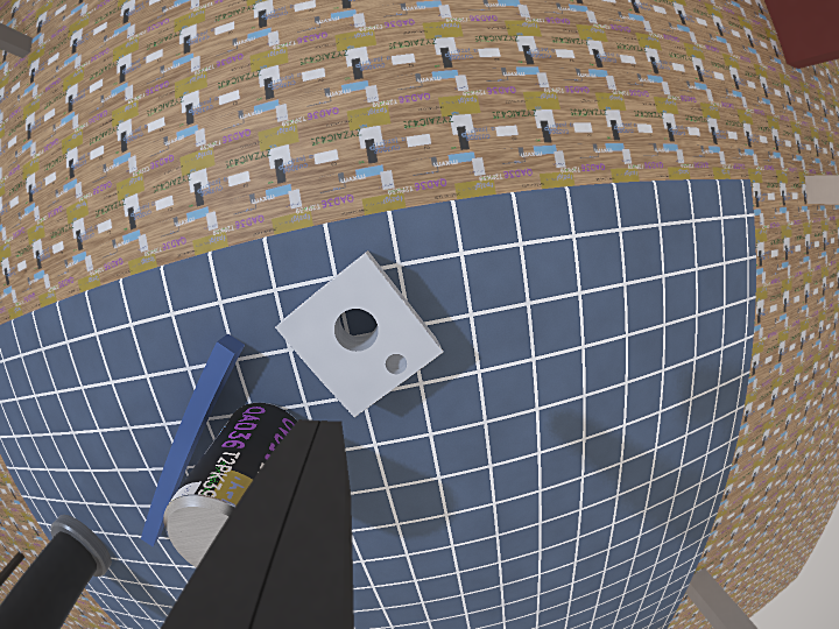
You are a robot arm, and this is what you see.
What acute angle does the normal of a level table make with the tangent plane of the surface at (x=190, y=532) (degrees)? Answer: 90°
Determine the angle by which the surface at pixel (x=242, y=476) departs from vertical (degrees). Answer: 0°
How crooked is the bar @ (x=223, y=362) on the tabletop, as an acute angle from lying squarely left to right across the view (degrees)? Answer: 56°
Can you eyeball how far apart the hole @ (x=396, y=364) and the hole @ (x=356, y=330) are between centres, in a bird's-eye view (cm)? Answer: 3.2 centimetres
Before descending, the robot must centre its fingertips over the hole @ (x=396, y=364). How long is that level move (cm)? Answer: 3.2 centimetres
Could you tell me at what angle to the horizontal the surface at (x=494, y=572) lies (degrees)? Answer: 0°
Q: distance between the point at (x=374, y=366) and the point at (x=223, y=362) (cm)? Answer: 10.6 centimetres
